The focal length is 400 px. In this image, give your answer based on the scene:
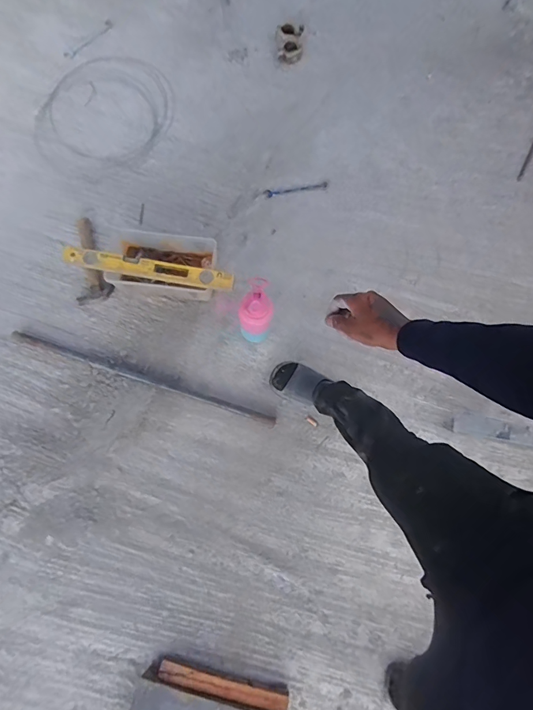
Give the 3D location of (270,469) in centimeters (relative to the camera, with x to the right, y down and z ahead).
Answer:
(1.2, 31.5, 108.7)

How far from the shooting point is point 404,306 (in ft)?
3.804

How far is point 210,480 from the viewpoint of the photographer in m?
1.083

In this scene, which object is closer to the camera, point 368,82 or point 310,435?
point 310,435

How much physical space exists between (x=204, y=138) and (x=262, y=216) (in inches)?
12.98

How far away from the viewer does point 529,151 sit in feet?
4.032

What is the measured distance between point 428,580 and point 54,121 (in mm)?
1585

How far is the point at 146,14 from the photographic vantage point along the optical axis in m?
1.333

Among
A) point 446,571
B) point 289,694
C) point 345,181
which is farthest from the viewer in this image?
point 345,181

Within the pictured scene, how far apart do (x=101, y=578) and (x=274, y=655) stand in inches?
18.81

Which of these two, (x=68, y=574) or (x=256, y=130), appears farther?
(x=256, y=130)

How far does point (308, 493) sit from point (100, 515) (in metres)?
0.562

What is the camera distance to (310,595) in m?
1.015

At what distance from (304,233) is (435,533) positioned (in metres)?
0.898

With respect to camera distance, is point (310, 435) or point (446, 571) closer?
point (446, 571)

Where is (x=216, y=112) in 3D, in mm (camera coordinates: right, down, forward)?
(-163, -783, 1279)

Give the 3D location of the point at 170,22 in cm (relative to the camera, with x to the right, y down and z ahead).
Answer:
(-32.1, -111.3, 132.7)

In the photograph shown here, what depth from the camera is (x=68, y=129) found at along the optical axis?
1.274 metres

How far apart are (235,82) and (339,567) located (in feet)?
4.912

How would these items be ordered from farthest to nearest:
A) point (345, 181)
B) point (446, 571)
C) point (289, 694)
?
1. point (345, 181)
2. point (289, 694)
3. point (446, 571)

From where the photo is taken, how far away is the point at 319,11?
1297mm

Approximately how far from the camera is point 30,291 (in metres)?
1.175

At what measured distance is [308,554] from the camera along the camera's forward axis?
1.040 meters
